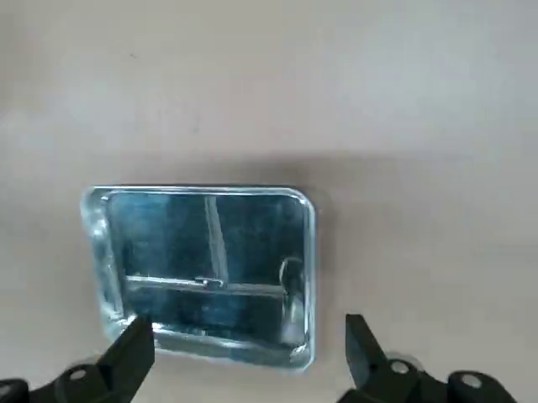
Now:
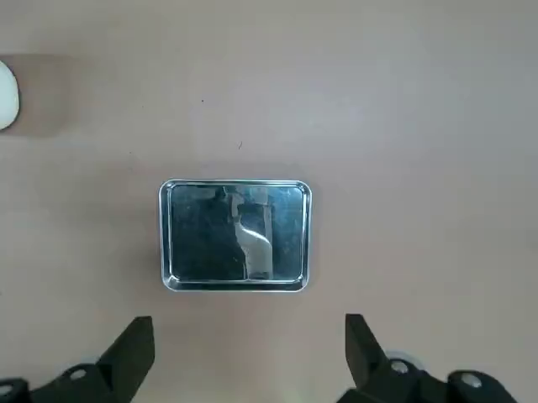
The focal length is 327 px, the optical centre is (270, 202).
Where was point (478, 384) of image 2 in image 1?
on the gripper
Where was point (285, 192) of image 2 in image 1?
[273, 206]
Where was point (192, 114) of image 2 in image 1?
[124, 82]
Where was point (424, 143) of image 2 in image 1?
out of view
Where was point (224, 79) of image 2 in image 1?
[163, 15]
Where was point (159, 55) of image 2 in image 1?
out of view
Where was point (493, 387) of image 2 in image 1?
on the gripper
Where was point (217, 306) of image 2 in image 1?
[189, 365]
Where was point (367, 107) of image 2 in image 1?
[430, 33]
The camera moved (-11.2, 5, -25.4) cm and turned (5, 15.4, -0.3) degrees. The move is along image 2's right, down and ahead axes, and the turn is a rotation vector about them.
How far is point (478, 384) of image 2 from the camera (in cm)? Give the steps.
In image 1: it moves with the camera, so can't triangulate
Depth by eye ≈ 8.6 cm
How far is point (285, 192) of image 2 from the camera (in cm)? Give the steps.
In image 1: (273, 206)
Lens distortion: small
Without the rotation = (273, 206) rotated by (-5, -15.4, 0.3) degrees = (183, 235)
Disparity in x = 183 - 285 = -102 px
Pixels from centre = 183 - 270 = -87 px
Depth = (focal length * move right - pixels from centre * move ahead) / disparity = (327 * (-11.2) - (-87) * (-25.4)) / (-102) = (-3662.4 - 2209.8) / (-102) = -5872.2 / (-102) = 57.6 cm
